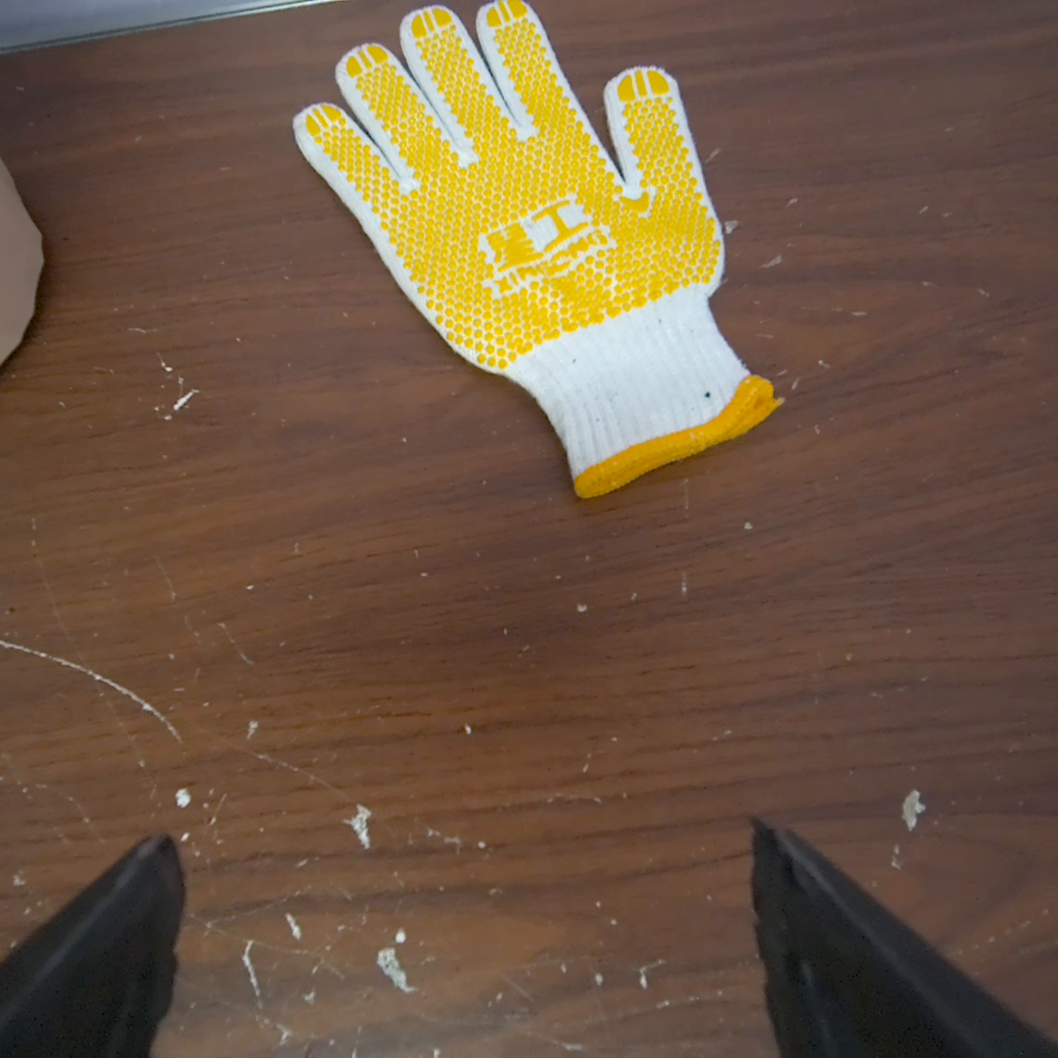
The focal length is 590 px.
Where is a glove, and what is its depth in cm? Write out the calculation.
Location: (553, 255)
Edges: (433, 325), (690, 137)
Size in the image = √((690 − 433)² + (325 − 137)²) = 318 px
True size ≈ 13.2 cm
Depth = focal length × true size / size in the image = 590 × 13.2 / 318 = 24.5 cm
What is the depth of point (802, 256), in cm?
23.1
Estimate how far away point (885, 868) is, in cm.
17.2
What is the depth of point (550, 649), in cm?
19.3
